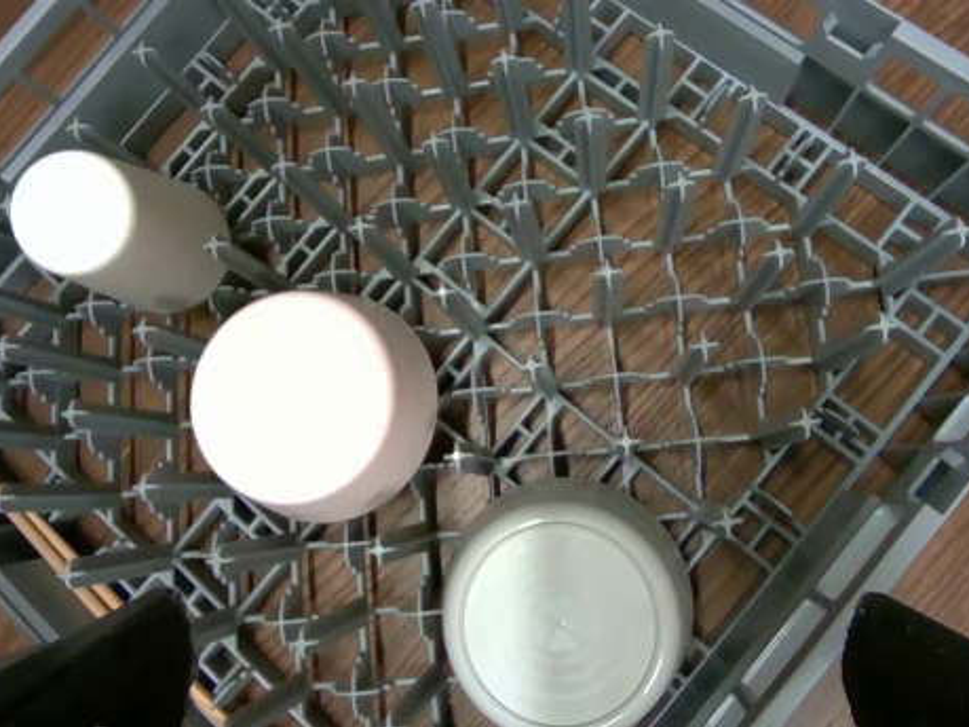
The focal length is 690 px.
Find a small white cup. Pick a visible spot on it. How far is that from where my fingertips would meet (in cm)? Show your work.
Where the fingertips would meet: at (514, 629), depth: about 9.5 cm
Small white cup: at (115, 225), depth: about 30.6 cm
Ahead = object depth - fingertip depth = 30.6 - 9.5 = 21.1 cm
Right of the fingertips: about -18.0 cm
Down from the fingertips: about -10.3 cm
Straight-line distance = sqrt(ahead^2 + right^2 + down^2) = sqrt(21.1^2 + (-18.0)^2 + (-10.3)^2) = 29.6 cm
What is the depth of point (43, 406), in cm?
41.9
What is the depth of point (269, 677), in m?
0.370
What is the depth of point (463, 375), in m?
0.384
